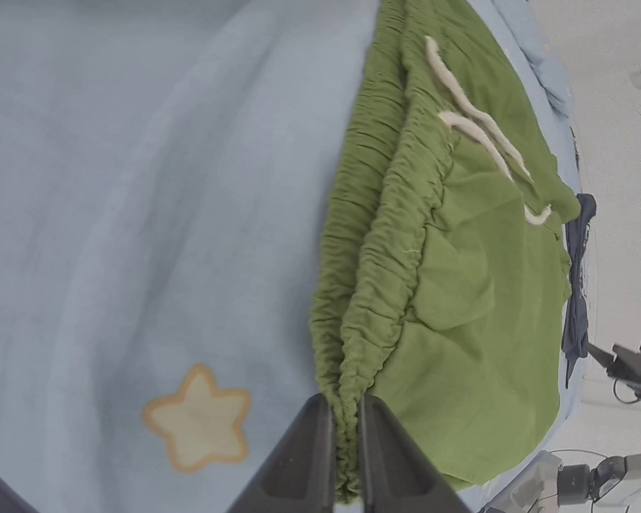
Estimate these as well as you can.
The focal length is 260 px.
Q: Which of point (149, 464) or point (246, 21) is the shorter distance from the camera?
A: point (149, 464)
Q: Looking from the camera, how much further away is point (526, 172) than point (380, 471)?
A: 132 mm
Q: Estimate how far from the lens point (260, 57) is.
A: 89 mm
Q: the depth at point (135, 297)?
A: 65 mm
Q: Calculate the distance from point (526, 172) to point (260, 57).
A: 224 mm
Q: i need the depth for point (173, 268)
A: 72 mm
